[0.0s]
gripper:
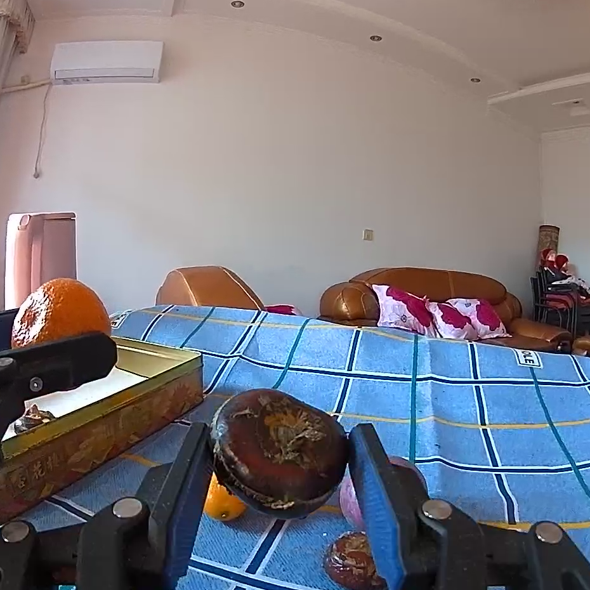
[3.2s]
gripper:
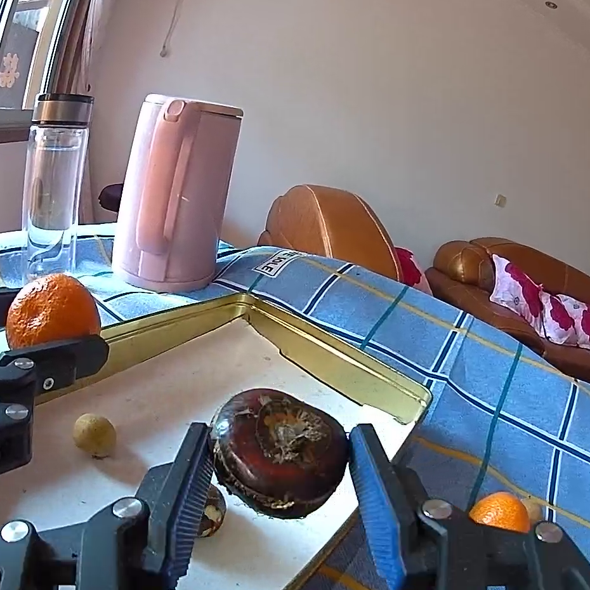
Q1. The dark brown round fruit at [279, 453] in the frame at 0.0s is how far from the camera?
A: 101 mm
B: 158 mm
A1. A

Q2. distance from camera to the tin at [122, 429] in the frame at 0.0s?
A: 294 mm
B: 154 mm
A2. A

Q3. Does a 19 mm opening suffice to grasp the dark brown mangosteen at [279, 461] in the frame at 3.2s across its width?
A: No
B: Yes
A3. A

